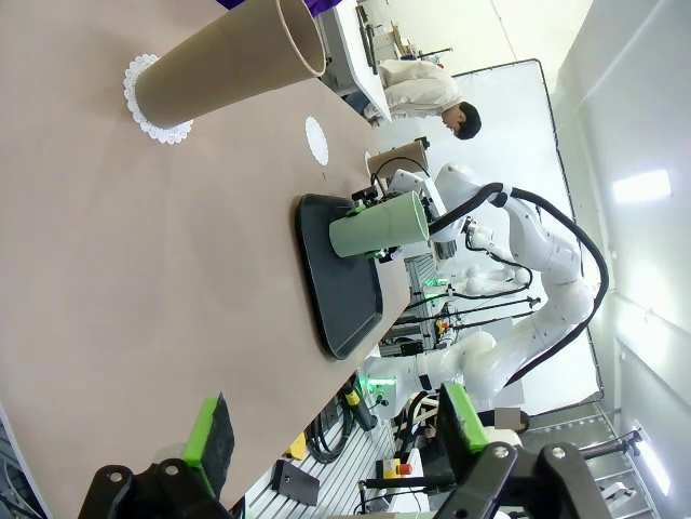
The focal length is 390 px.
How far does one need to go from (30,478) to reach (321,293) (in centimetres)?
47.7

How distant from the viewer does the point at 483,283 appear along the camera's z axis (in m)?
2.51

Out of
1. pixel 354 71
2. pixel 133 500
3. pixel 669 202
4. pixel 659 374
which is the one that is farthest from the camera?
pixel 659 374

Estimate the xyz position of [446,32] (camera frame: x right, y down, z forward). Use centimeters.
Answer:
(115.8, -253.2, 359.4)

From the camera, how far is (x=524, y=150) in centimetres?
275.7

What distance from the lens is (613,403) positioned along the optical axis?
9.001ft

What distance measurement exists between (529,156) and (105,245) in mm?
3134

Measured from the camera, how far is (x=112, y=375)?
23.4 centimetres

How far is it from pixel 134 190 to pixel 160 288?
0.08 m

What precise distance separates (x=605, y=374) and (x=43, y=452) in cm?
397.5

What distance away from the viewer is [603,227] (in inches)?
130.27

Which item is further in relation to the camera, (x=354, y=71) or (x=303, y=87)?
(x=354, y=71)

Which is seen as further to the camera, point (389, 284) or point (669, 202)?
point (669, 202)

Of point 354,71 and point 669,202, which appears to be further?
point 669,202

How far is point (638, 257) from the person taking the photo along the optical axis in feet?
8.93

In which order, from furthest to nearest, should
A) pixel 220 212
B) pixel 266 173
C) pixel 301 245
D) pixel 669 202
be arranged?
pixel 669 202
pixel 301 245
pixel 266 173
pixel 220 212

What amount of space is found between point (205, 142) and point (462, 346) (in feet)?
2.88

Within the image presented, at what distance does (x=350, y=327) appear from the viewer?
684 mm

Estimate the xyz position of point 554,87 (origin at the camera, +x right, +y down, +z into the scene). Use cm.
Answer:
(226.7, -190.5, 338.7)

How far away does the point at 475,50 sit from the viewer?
3557mm

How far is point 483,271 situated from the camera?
251.6 cm

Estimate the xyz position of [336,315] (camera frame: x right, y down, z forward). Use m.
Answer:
(-0.004, 0.076, 0.635)

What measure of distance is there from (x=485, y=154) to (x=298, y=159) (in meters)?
2.63
